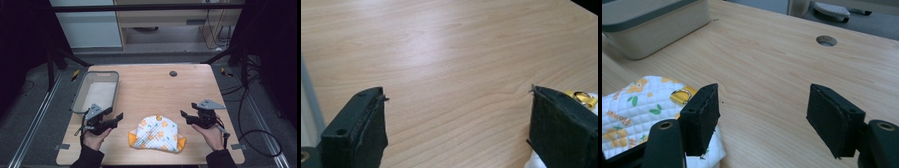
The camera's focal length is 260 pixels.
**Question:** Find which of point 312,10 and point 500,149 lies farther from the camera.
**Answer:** Point 312,10.

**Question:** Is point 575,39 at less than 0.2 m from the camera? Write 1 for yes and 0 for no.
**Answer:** 0

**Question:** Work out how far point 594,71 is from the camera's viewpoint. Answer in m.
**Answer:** 0.40 m.

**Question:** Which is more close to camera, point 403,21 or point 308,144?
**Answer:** Point 308,144.

